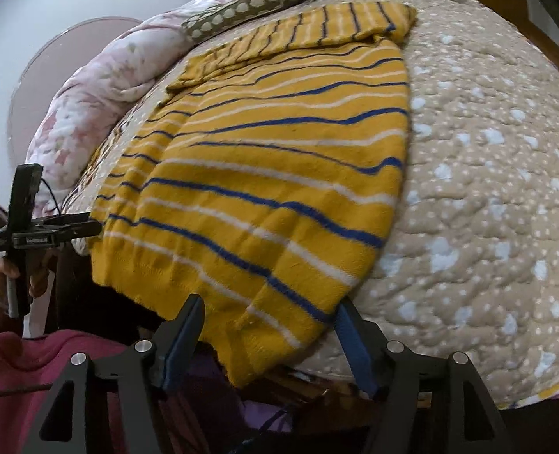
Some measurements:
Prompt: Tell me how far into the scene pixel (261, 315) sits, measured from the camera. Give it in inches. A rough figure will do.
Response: 5 inches

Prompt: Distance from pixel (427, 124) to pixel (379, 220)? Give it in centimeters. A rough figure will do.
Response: 9 centimeters

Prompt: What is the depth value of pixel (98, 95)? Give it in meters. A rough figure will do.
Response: 0.49 meters

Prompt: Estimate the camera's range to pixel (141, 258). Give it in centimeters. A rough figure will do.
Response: 19 centimeters

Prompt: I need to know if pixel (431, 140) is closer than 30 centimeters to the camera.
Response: yes

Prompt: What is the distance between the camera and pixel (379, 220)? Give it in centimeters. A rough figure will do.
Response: 12 centimeters

